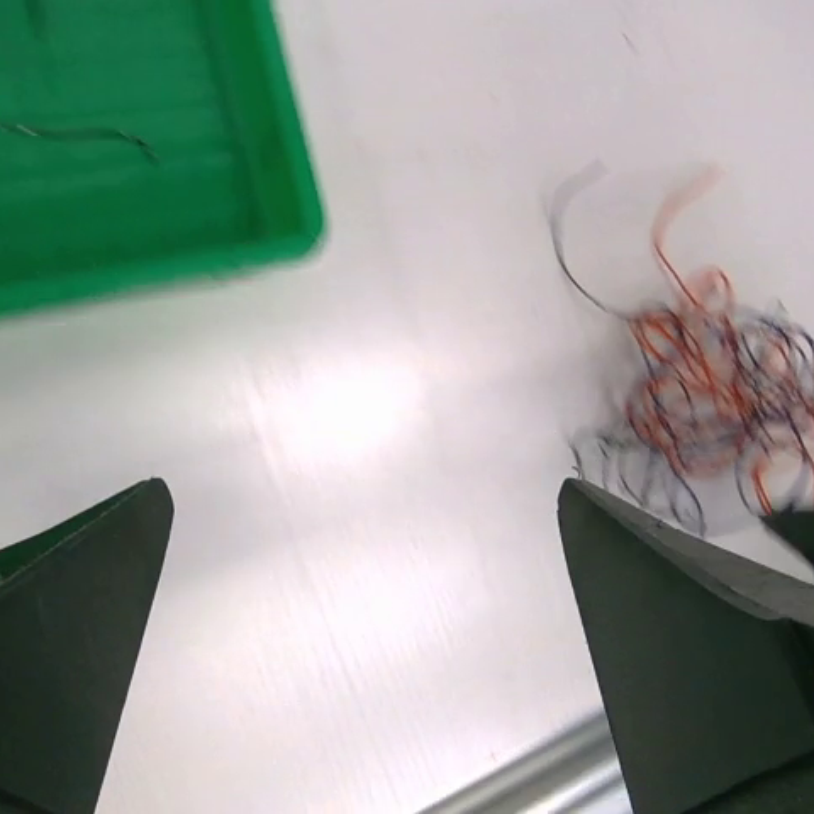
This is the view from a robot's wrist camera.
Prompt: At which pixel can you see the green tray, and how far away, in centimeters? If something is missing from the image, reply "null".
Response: [248, 255], 31.1 centimeters

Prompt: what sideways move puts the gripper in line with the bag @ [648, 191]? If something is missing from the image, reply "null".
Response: null

